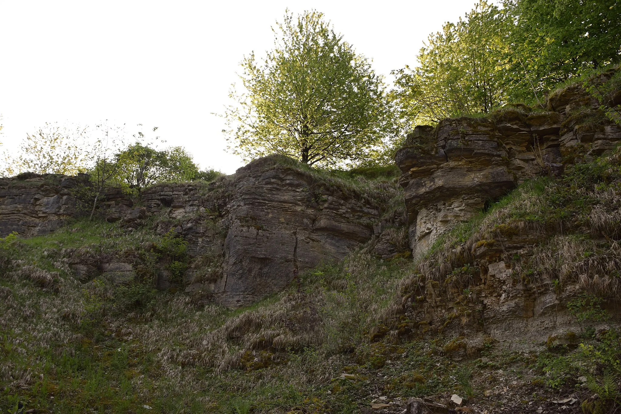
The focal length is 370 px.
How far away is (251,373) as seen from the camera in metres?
9.62

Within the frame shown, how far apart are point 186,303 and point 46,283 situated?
4666 millimetres

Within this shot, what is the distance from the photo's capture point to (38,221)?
58.1 feet

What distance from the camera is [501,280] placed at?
8.30 meters

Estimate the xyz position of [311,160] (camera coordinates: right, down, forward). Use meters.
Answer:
(0.06, -2.75, 21.62)

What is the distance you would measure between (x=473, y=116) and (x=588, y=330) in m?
8.75

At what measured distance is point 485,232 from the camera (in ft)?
30.2

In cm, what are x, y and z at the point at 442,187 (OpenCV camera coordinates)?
(443, -65, 1230)

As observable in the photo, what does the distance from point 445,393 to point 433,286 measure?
311 cm

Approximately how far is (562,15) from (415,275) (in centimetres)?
1378

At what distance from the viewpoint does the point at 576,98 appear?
38.3 ft

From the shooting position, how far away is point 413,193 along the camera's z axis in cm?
1301

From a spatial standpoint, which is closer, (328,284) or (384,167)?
(328,284)

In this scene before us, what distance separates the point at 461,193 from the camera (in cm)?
1212

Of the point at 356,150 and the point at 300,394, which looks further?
the point at 356,150

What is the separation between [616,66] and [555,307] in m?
8.68

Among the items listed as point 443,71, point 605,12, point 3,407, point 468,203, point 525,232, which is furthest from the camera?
point 443,71

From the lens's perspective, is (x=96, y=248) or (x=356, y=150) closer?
(x=96, y=248)

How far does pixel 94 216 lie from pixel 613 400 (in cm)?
2006

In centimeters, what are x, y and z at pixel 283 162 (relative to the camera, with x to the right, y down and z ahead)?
(-130, -212, 1734)

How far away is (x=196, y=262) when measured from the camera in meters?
15.4

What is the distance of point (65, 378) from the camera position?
28.2 feet

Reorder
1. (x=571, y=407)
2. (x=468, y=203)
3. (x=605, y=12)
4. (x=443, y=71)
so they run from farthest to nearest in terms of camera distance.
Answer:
(x=443, y=71) → (x=605, y=12) → (x=468, y=203) → (x=571, y=407)
